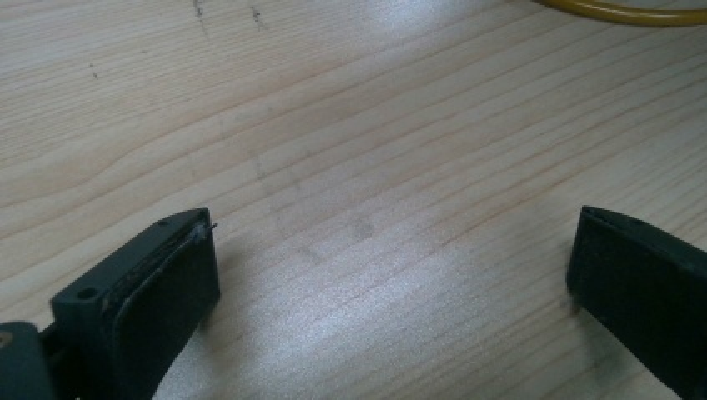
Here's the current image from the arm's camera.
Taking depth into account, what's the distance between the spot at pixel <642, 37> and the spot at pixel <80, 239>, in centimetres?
22 cm
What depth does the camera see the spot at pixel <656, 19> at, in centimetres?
15 cm
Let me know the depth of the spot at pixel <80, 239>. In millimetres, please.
114 mm
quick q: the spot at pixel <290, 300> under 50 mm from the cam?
no
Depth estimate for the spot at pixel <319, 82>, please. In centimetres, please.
14 cm
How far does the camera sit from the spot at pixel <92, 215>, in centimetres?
12 cm
